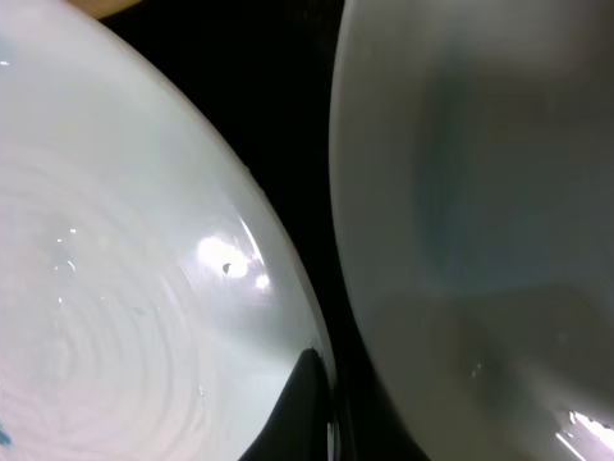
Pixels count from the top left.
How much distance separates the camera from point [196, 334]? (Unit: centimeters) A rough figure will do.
Around 11 centimeters.

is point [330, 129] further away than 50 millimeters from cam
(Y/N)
Y.

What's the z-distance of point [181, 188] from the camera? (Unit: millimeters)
Around 102 millimeters.

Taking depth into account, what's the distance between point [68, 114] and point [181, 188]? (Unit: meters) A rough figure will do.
Around 0.03 meters.

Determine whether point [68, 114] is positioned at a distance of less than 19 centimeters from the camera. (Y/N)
Y.

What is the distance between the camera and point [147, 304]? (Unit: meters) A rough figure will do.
Around 0.11 meters.

